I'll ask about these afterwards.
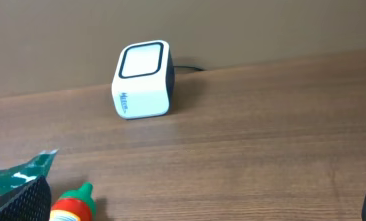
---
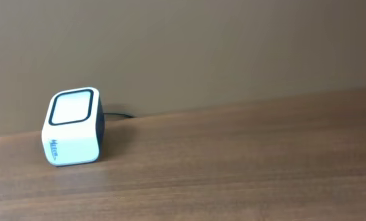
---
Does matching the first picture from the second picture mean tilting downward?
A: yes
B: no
A
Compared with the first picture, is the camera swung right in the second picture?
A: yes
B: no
A
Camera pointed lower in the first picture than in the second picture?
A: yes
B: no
A
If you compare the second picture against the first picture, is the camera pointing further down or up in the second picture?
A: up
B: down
A
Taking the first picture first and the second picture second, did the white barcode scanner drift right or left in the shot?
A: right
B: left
B
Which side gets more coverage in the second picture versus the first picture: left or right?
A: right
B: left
A
